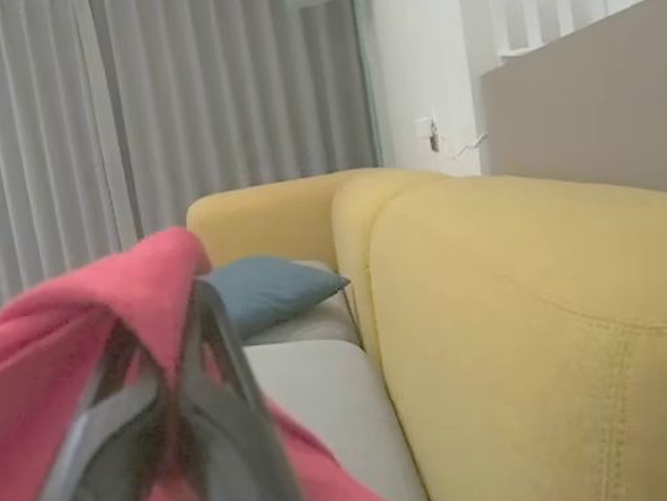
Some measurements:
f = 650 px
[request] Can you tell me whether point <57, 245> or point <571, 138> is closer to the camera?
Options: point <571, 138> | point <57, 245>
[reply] point <571, 138>
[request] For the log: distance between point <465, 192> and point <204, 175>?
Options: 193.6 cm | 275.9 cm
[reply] 275.9 cm
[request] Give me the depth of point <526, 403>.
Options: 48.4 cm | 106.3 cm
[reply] 48.4 cm
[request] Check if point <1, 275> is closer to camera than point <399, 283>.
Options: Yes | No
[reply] No
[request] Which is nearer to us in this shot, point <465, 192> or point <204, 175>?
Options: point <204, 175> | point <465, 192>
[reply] point <465, 192>
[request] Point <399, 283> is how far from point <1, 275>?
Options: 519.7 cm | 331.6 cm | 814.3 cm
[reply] 331.6 cm
